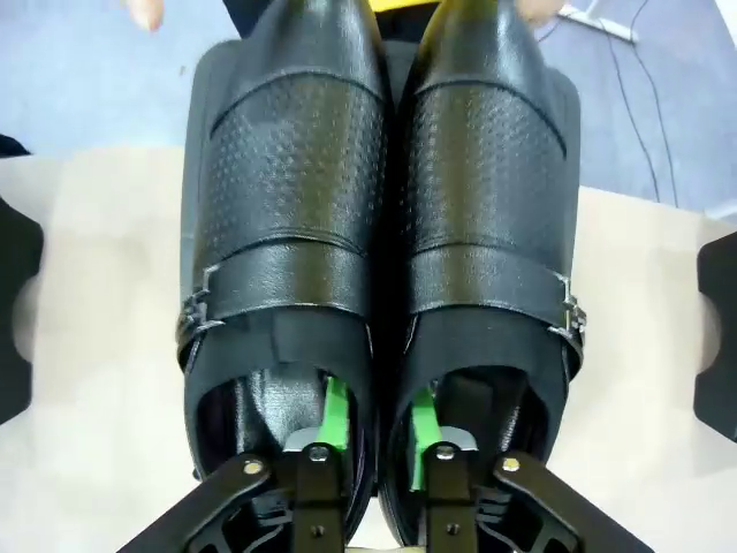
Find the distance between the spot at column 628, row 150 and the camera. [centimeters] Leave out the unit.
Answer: 120.9
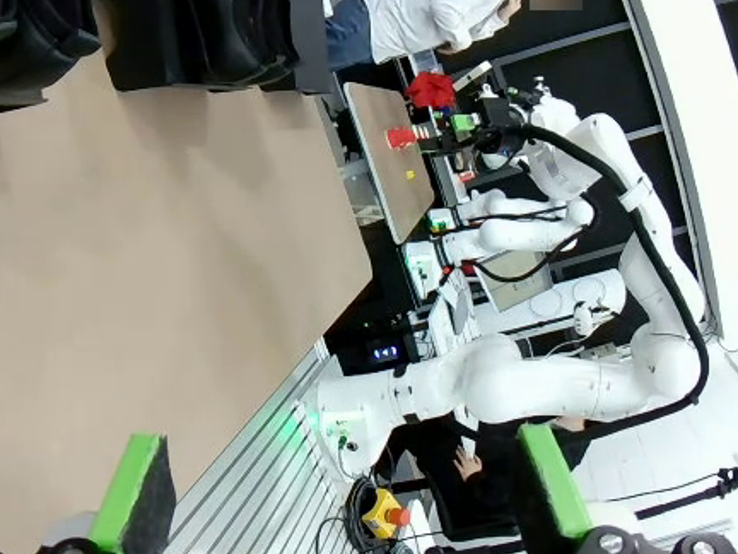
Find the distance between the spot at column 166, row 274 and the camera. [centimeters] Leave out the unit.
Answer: 60.1
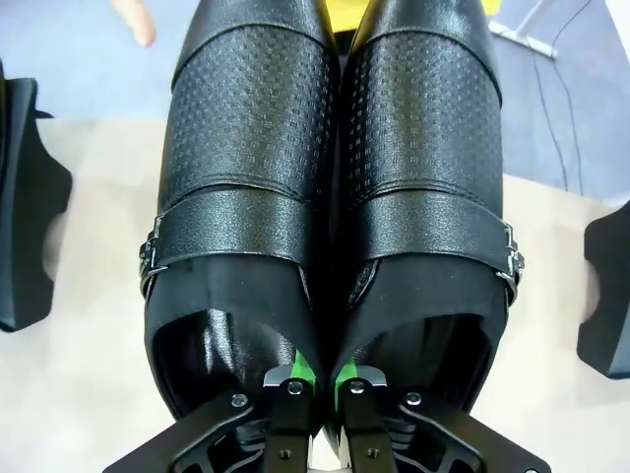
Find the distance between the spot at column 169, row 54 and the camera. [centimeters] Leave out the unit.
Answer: 132.1
